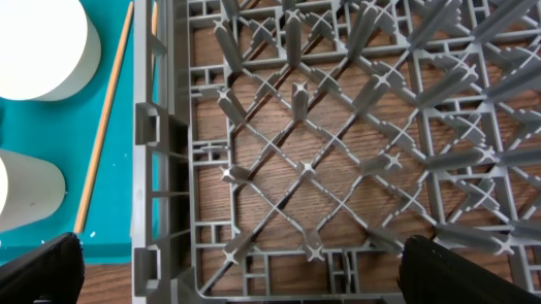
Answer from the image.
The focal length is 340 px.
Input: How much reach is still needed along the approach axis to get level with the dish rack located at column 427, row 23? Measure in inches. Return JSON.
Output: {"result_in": 7.5}
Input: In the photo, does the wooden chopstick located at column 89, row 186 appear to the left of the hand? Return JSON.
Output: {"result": true}
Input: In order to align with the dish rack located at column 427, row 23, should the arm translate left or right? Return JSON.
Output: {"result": "right"}
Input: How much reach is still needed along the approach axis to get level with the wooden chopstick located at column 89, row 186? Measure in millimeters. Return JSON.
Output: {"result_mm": 201}
